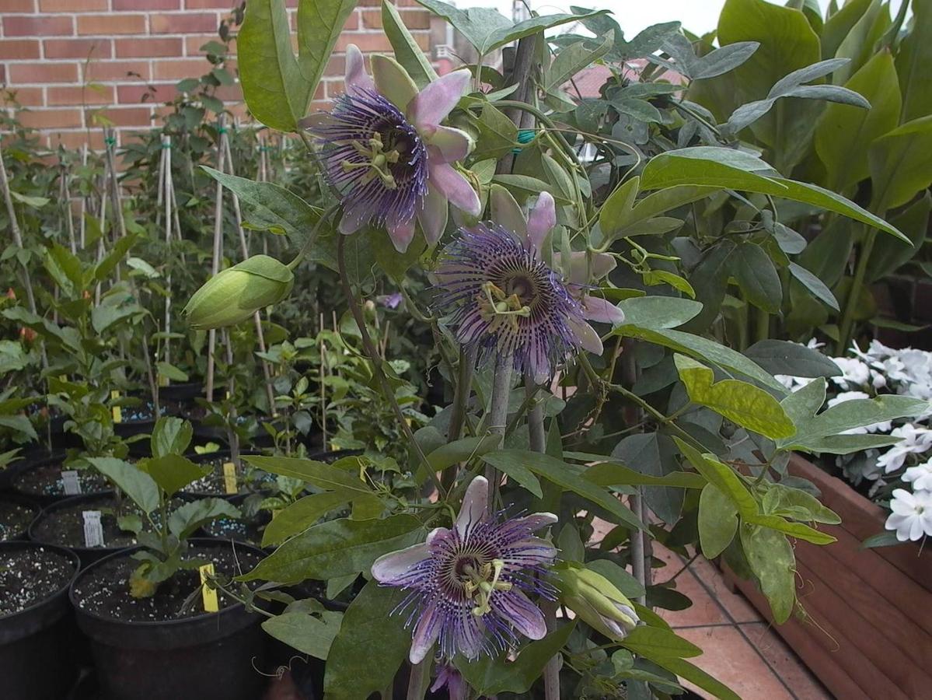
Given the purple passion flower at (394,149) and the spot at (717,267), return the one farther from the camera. the spot at (717,267)
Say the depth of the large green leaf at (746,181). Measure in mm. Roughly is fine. approx. 517 mm
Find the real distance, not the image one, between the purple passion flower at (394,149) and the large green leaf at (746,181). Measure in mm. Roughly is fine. approx. 161 mm
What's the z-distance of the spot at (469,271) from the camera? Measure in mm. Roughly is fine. approx. 587 mm
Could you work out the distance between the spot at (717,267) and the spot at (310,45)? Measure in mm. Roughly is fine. approx. 341 mm
